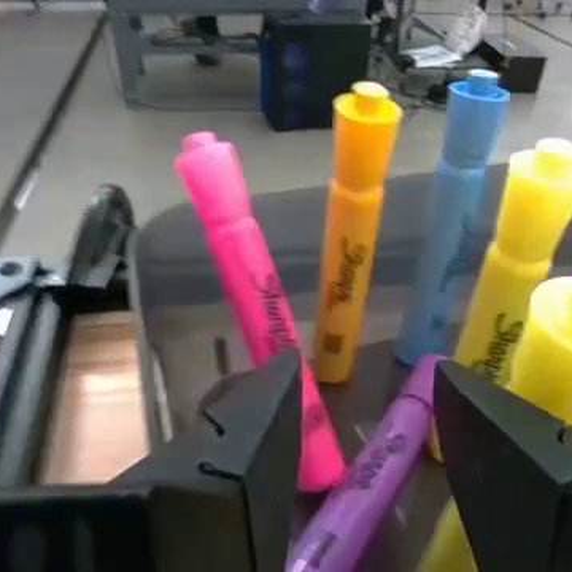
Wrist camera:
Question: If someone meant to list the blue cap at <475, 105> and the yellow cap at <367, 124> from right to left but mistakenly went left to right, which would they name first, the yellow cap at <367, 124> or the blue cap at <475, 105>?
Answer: the yellow cap

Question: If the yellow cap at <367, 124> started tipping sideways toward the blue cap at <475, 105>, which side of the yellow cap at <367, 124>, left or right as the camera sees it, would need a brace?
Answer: right

